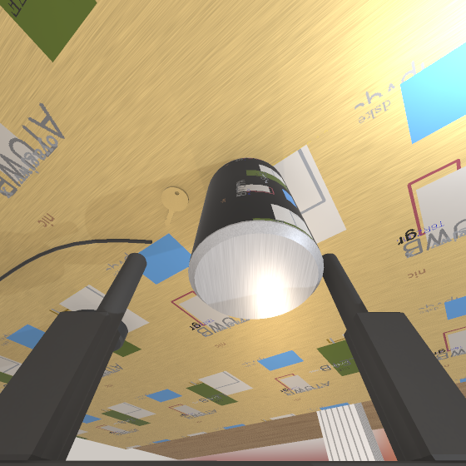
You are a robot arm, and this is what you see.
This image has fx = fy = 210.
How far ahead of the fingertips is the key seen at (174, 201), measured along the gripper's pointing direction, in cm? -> about 8.5 centimeters
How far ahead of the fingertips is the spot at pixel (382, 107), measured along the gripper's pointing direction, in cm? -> about 8.9 centimeters
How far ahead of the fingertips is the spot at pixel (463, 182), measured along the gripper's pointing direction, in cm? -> about 8.7 centimeters
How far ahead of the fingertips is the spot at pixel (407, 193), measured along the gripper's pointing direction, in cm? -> about 8.7 centimeters
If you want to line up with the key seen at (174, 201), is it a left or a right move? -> left
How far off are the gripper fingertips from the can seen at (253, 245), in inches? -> about 1.5 inches
